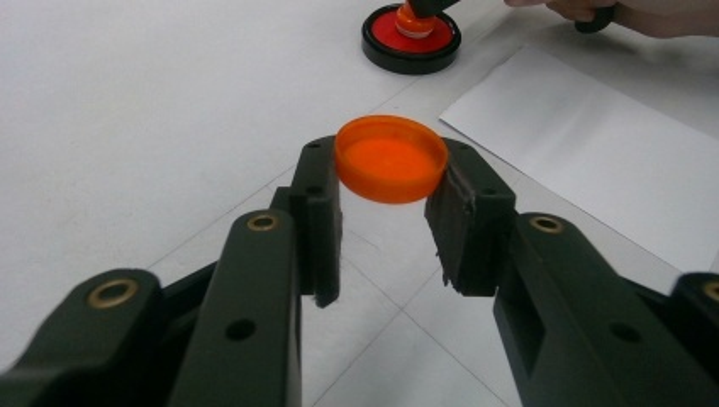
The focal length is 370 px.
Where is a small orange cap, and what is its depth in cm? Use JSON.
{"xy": [390, 153], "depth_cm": 10.8}
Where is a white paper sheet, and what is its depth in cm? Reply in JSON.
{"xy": [628, 163], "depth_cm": 20.7}
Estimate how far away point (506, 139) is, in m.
0.21
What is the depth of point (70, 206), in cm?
17.9
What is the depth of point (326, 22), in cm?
27.9
